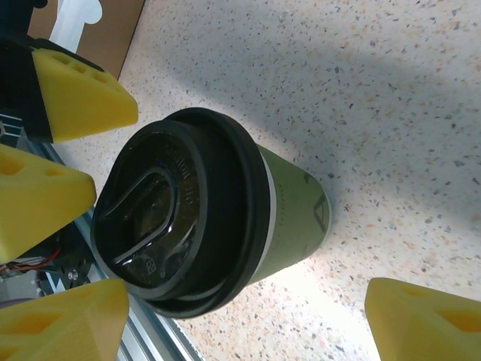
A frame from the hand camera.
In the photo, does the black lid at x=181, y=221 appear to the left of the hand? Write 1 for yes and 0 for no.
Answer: 1
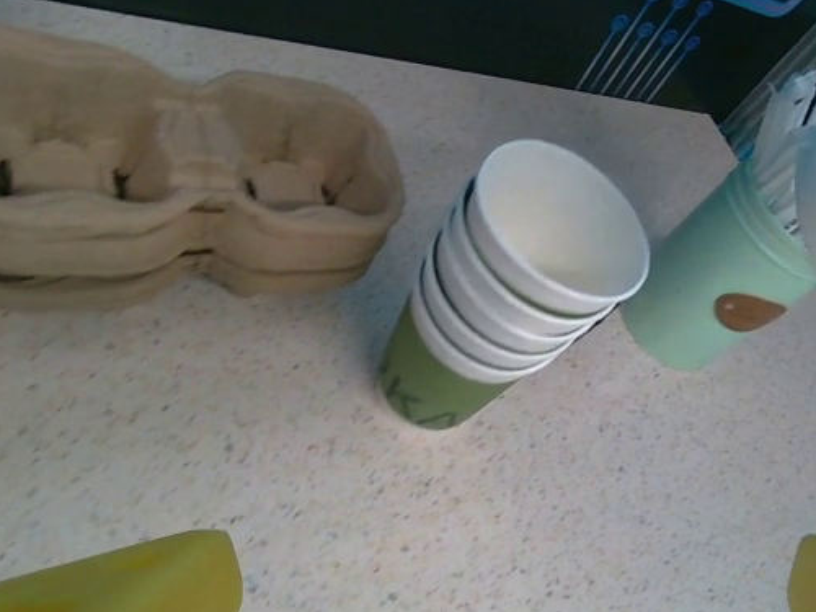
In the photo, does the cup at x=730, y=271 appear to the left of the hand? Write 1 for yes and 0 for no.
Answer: 0
